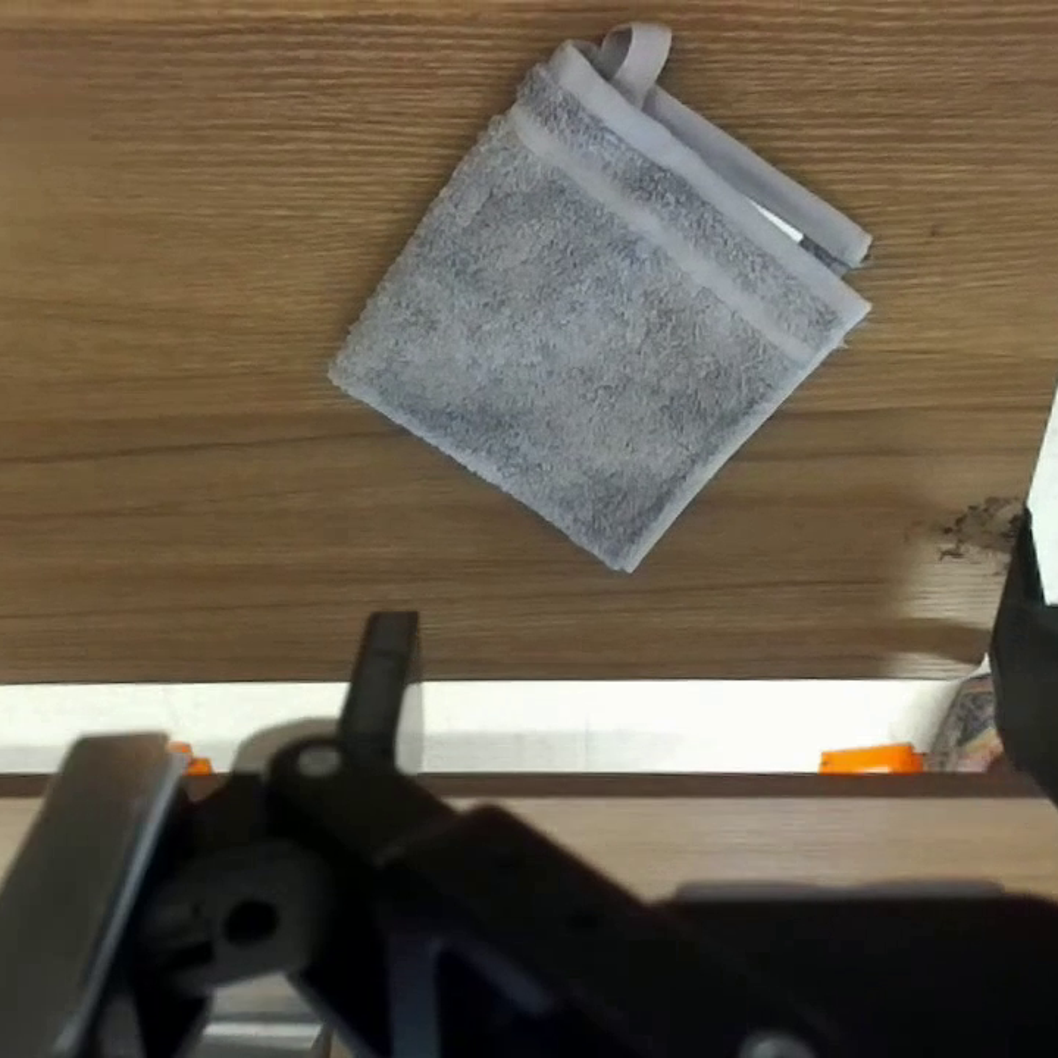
Input: To pick up the grey folded cloth, how wide is it across in centimeters? Roughly is fine. Tell me briefly.
Output: Close to 17 centimeters.
Input: Report the point-to-point distance between the brown wood-grain desk at (37, 443) and the grey folded cloth at (601, 315). Use centimeters. Roughly is fine. Tell me briefly.
Output: approx 28 centimeters
Input: Need depth of the grey folded cloth from the camera. Use centimeters. Roughly is fine. Tell me briefly.
Output: Somewhere near 47 centimeters.
